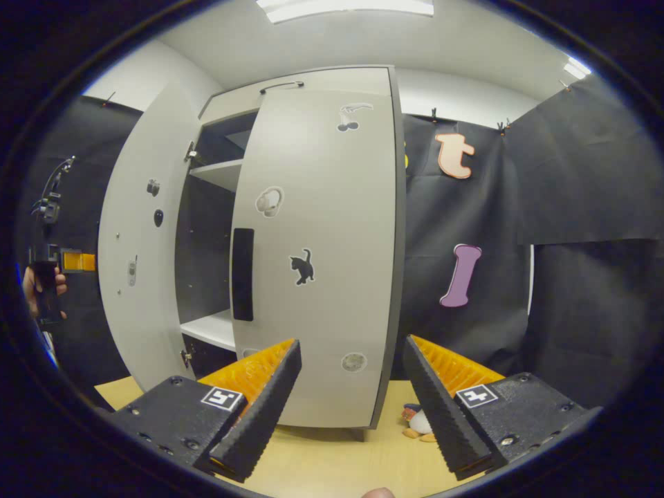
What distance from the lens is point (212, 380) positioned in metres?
0.079

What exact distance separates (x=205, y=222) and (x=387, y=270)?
49.1cm

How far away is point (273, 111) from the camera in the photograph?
356 millimetres

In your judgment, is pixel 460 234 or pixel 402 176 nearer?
pixel 402 176

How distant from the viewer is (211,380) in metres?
0.078

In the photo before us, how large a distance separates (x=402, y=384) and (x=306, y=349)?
71.8 cm

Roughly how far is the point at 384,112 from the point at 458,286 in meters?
0.868

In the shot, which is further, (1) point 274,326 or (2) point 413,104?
(2) point 413,104

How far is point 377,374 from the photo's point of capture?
0.336m

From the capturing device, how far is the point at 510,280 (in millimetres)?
792

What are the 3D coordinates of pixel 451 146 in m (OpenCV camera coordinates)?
(0.555, -0.561, 0.835)

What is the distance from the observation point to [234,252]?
323 mm

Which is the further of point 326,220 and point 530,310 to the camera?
point 530,310

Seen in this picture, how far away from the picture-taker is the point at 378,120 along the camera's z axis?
13.66 inches

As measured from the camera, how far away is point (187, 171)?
0.419 meters

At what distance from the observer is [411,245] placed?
914 millimetres

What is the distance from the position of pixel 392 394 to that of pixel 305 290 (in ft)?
2.422

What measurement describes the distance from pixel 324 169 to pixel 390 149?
0.409 feet

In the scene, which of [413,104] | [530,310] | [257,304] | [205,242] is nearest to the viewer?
[257,304]

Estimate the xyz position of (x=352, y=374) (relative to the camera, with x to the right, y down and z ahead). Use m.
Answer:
(0.033, 0.255, 0.337)

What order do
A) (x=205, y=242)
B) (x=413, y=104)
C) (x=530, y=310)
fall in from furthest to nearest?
(x=413, y=104), (x=530, y=310), (x=205, y=242)

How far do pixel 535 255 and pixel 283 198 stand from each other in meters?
1.108

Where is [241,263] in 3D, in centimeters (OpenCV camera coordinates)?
(-14.2, 2.5, 32.6)
